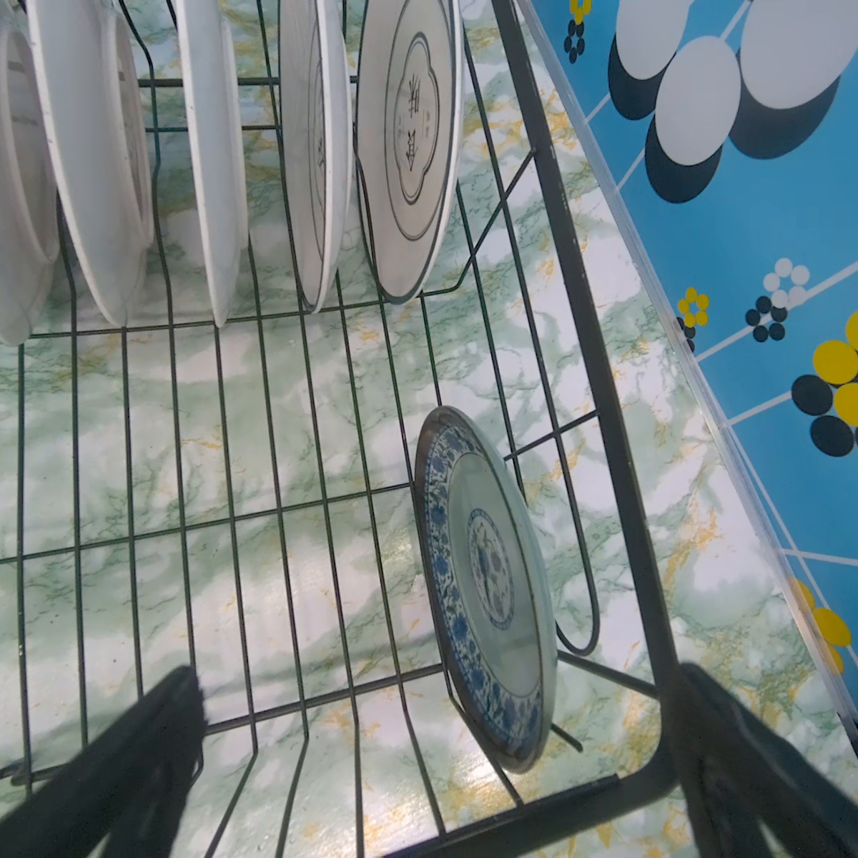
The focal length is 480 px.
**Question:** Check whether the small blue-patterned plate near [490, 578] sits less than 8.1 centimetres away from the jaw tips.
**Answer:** No

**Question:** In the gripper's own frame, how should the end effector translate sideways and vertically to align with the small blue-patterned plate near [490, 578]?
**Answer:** 2.8 centimetres to the right and 6.1 centimetres down

